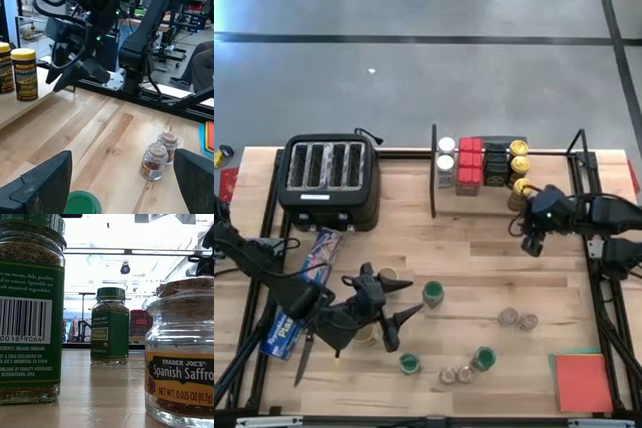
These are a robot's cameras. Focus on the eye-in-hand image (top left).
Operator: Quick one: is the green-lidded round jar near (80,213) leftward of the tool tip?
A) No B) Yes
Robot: B)
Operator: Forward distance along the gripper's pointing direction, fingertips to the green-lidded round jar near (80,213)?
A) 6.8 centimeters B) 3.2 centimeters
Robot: A)
